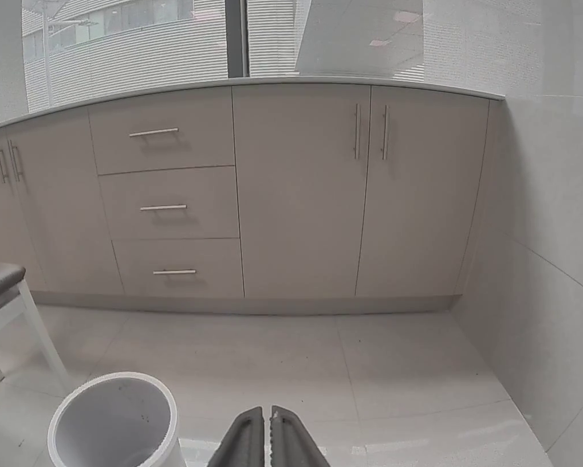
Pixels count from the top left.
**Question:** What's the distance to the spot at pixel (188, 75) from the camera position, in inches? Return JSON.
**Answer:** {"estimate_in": 44.5}

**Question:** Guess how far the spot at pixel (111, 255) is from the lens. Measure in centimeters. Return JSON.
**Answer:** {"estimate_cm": 91.5}

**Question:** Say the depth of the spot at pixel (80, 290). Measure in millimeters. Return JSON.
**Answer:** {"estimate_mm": 963}

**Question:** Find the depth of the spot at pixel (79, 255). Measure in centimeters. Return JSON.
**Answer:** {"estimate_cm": 90.7}

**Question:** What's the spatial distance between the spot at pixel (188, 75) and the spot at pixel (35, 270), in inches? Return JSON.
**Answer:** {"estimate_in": 40.4}

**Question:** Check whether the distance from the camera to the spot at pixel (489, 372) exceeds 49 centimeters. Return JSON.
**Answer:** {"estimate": true}

